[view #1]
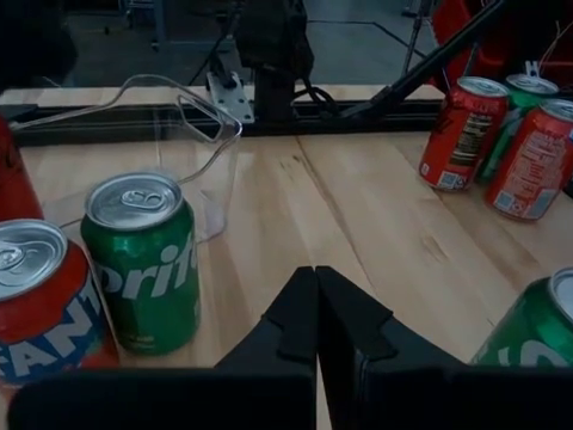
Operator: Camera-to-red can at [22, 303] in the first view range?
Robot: The red can at [22, 303] in the first view lies at roughly 168mm from the camera.
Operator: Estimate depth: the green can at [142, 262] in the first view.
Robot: From where the picture was taken, the green can at [142, 262] in the first view is about 212mm away.
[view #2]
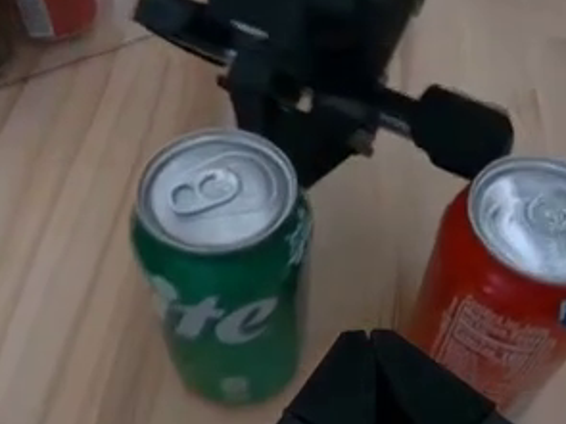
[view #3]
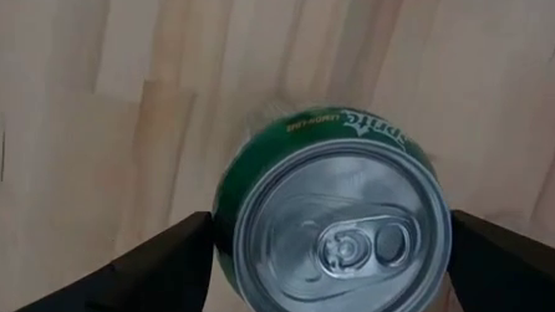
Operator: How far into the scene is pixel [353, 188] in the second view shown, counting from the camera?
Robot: Along the camera's viewing axis, pixel [353, 188] in the second view shown is 374mm out.
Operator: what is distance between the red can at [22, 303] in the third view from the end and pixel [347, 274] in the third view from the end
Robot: The direct distance between the red can at [22, 303] in the third view from the end and pixel [347, 274] in the third view from the end works out to 260mm.
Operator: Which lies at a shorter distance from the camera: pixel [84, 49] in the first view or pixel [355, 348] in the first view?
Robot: Of pixel [84, 49] in the first view and pixel [355, 348] in the first view, the shallower in depth is pixel [355, 348] in the first view.
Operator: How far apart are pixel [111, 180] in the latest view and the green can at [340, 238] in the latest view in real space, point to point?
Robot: From pixel [111, 180] in the latest view to the green can at [340, 238] in the latest view it is 155mm.
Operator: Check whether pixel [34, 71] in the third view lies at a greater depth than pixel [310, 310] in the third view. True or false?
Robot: True
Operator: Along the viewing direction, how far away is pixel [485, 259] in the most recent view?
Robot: In camera coordinates, pixel [485, 259] in the most recent view has a depth of 84mm.
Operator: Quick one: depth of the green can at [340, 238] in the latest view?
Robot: The range from the camera to the green can at [340, 238] in the latest view is 97mm.
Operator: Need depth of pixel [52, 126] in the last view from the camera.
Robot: Pixel [52, 126] in the last view appears at a camera distance of 205mm.
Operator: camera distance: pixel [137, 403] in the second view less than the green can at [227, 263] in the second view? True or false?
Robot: False
